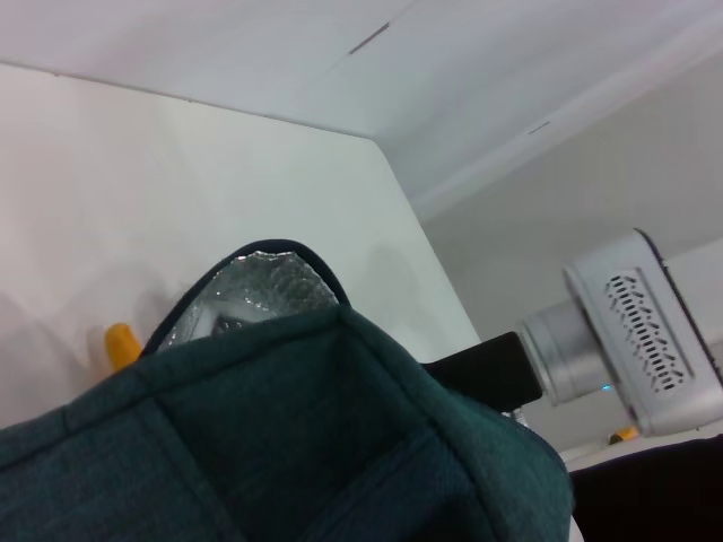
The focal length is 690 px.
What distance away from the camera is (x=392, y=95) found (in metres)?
0.74

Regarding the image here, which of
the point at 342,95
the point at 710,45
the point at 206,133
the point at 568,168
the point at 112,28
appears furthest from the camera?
the point at 568,168

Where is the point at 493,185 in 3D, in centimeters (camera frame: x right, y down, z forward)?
(28.9, -18.4, 143.6)

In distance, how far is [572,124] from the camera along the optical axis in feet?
4.19

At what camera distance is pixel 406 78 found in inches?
27.98

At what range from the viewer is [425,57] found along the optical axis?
2.214ft

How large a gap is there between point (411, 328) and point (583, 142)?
0.82 m

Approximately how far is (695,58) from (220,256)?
3.456 ft

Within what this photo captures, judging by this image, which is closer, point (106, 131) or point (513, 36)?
point (106, 131)

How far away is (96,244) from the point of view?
0.40 metres

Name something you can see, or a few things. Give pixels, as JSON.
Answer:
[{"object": "bag", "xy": [318, 453]}]

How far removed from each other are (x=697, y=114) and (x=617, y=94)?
19.5 centimetres

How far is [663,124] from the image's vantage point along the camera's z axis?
1310 millimetres

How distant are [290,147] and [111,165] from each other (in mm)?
253

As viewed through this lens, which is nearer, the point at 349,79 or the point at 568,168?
the point at 349,79

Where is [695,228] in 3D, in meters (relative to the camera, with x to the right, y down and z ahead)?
(0.659, -0.087, 1.343)

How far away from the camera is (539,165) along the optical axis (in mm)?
1398

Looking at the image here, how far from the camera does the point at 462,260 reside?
1.50 meters
